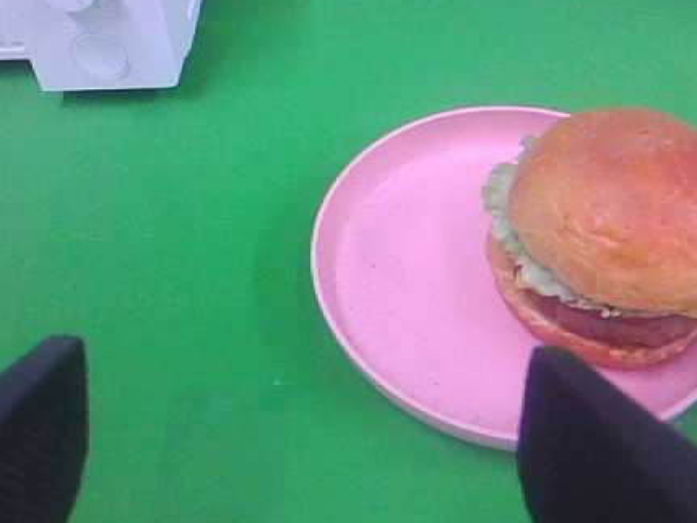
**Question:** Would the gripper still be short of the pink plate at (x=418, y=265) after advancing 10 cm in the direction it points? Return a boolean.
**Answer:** True

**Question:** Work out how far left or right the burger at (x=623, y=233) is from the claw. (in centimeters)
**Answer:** 13.2 to the right

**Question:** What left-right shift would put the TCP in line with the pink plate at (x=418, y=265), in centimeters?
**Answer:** 6.3 to the right

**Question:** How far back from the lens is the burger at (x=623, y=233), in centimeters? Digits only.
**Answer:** 33.5

